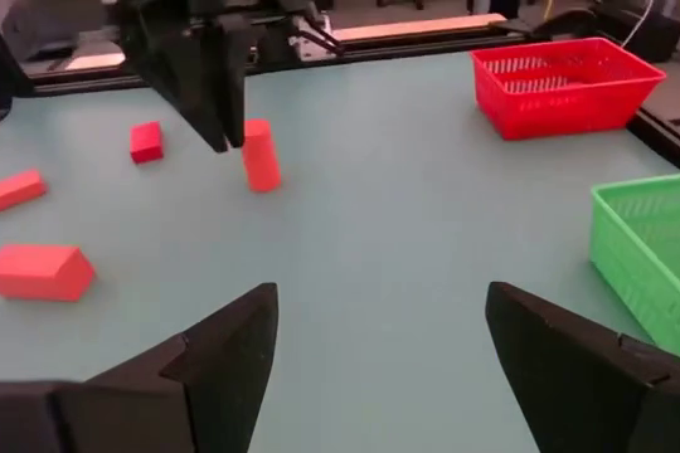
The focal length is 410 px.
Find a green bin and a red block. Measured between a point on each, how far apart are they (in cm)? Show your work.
Green bin: pixel (666, 233), depth ≈ 28.5 cm
Red block: pixel (45, 272), depth ≈ 27.1 cm
Gap across the image ≈ 42.7 cm
Depth gap = 28.5 - 27.1 = 1.4 cm
Straight-line distance = √(gap across the image² + depth gap²) = √(42.7² + 1.4²) = 42.7 cm
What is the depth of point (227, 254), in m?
0.313
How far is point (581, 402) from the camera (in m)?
0.071
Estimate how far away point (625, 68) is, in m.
0.402
